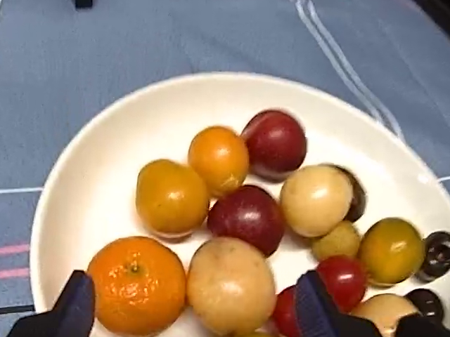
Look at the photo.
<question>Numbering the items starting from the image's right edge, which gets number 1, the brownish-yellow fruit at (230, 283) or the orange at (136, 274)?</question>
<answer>the brownish-yellow fruit</answer>
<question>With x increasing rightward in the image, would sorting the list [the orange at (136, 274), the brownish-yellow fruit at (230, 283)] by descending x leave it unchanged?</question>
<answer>no</answer>
